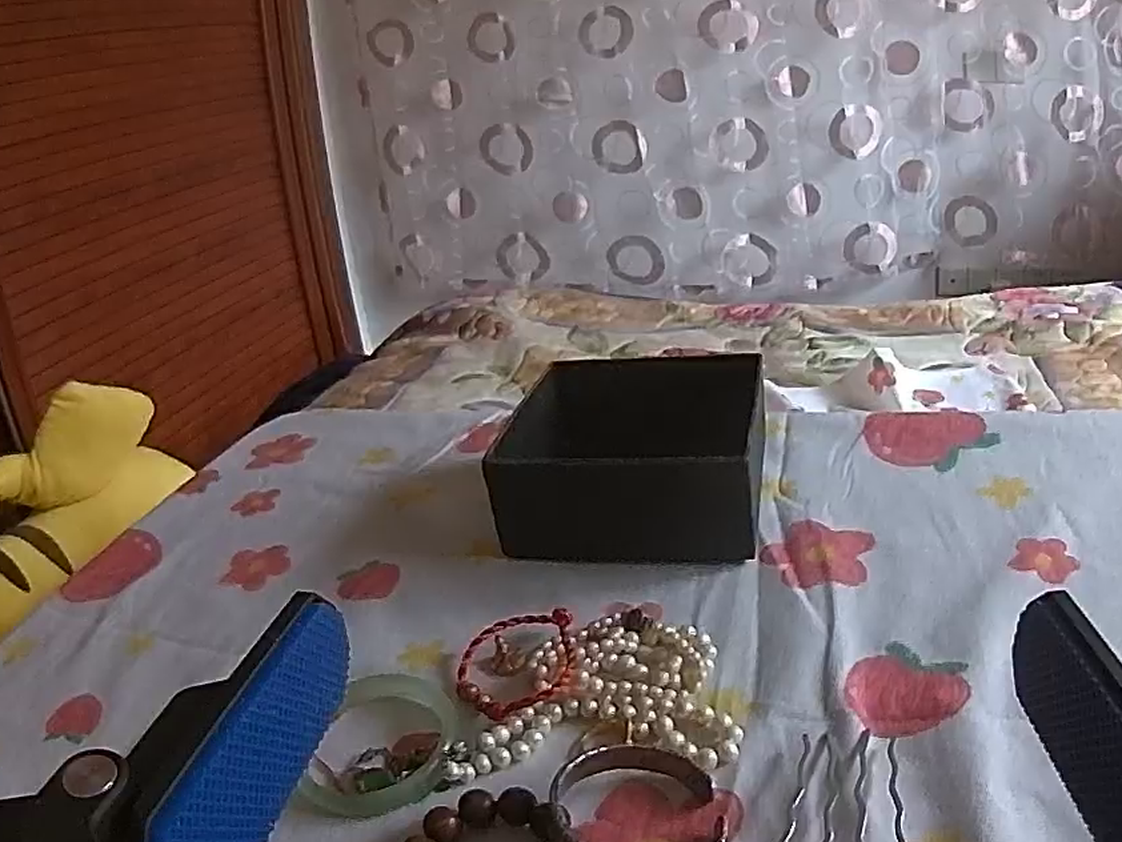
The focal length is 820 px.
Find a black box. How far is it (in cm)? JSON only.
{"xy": [658, 428], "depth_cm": 48.6}
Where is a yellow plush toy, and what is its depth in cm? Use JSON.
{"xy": [88, 482], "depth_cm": 65.3}
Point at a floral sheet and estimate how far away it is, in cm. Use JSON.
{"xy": [1058, 349], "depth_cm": 122.1}
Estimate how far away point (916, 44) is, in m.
1.969
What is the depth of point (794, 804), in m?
0.247
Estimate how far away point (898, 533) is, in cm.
39.3
